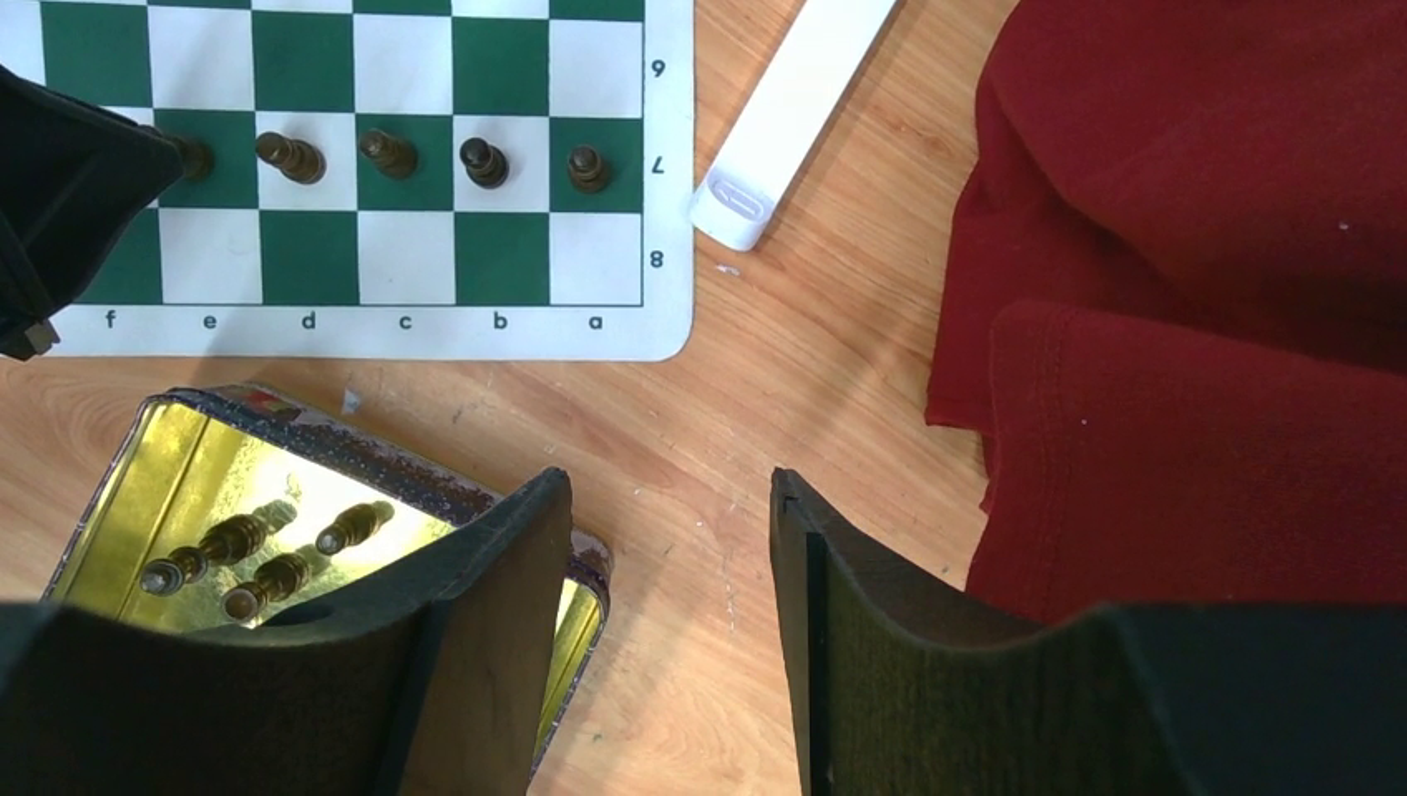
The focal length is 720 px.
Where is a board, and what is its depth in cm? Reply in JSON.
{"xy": [427, 266], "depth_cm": 27.9}
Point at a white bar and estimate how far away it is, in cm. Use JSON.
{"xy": [735, 208], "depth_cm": 25.8}
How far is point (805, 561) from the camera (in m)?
0.10
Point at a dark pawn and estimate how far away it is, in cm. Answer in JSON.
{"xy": [481, 156], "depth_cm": 25.4}
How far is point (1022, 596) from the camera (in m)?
0.17
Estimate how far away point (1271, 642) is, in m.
0.03
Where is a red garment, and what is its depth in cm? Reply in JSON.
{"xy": [1180, 393], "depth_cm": 13.5}
